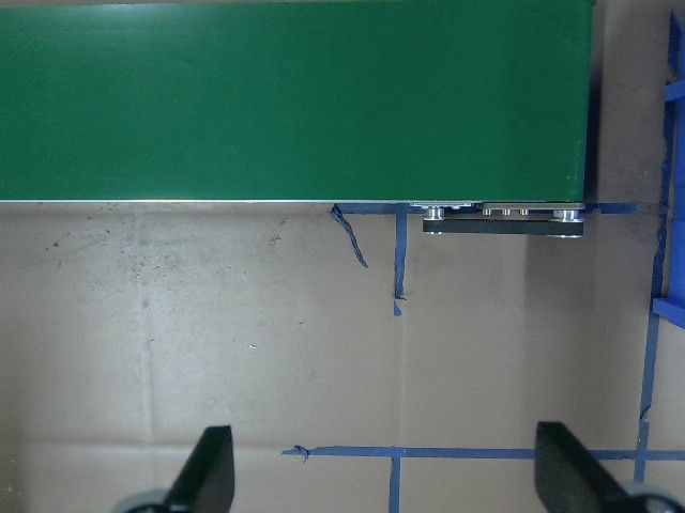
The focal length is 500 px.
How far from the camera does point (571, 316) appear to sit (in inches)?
18.43

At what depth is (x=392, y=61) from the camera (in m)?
0.378

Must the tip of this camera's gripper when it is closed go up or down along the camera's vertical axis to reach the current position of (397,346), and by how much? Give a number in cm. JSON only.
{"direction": "down", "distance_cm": 2.9}

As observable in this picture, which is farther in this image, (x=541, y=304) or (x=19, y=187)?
(x=541, y=304)

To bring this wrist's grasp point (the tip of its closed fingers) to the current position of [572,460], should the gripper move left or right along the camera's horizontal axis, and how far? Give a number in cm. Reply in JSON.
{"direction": "right", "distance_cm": 4.4}

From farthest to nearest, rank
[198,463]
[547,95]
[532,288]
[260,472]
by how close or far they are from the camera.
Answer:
[260,472] → [532,288] → [547,95] → [198,463]

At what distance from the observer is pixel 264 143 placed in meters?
0.389

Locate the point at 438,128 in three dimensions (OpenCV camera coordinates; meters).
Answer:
(0.072, -0.099, 0.383)

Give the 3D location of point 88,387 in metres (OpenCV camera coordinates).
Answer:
(-0.255, 0.130, 0.494)

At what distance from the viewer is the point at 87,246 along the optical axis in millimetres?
476

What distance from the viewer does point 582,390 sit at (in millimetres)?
477

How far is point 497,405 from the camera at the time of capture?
0.482m

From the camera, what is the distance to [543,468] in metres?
0.140

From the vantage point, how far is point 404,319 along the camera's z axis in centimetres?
47.4

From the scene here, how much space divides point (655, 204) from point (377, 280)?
262mm

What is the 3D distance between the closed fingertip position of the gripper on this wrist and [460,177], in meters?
0.267

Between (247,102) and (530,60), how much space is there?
0.217m

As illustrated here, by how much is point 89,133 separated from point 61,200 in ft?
0.193

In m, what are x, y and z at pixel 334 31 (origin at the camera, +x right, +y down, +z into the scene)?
(-0.008, -0.171, 0.377)

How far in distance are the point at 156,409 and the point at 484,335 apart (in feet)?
1.082

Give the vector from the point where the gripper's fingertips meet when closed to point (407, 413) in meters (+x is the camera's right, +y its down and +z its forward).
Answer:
(0.049, 0.095, 0.326)

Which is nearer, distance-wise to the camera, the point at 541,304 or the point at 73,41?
the point at 73,41

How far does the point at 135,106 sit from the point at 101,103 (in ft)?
0.090

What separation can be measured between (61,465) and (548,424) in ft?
1.743

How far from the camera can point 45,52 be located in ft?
1.267

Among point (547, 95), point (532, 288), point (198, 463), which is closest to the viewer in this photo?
point (198, 463)
